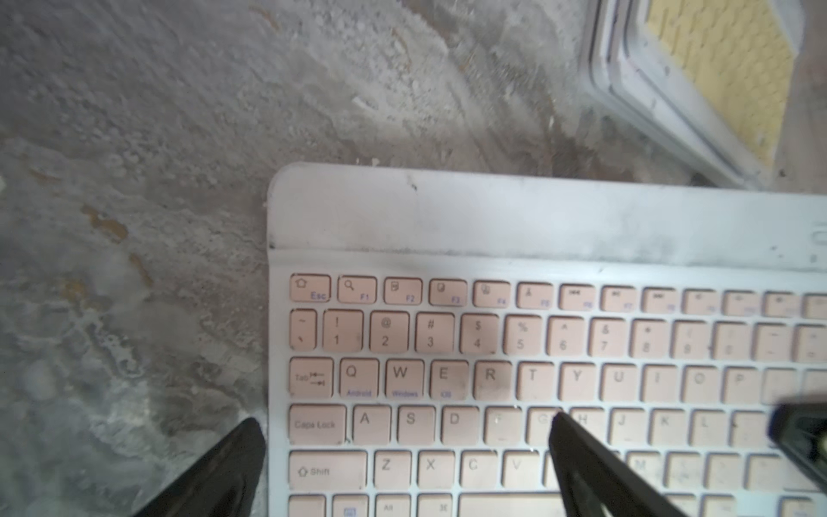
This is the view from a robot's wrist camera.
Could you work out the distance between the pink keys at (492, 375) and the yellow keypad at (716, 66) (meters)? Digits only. 0.23
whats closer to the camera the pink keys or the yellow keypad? pink keys
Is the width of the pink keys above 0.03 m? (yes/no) no
